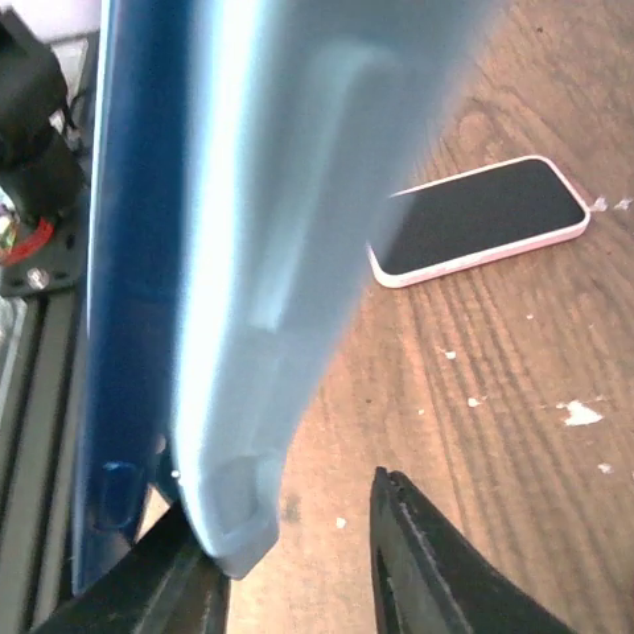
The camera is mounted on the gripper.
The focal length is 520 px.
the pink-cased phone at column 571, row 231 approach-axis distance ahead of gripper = 26.5cm
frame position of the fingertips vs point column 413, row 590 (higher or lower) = higher
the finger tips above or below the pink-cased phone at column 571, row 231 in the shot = below
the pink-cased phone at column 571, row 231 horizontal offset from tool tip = 18.0cm right
